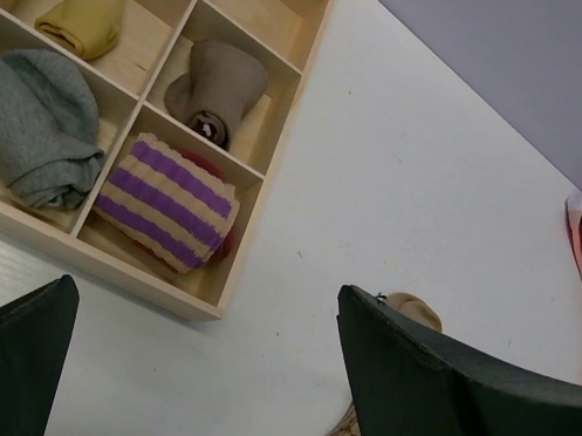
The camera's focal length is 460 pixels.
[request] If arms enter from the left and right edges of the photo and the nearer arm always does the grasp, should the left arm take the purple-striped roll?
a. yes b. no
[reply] a
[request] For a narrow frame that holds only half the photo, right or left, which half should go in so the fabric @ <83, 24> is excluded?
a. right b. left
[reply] a
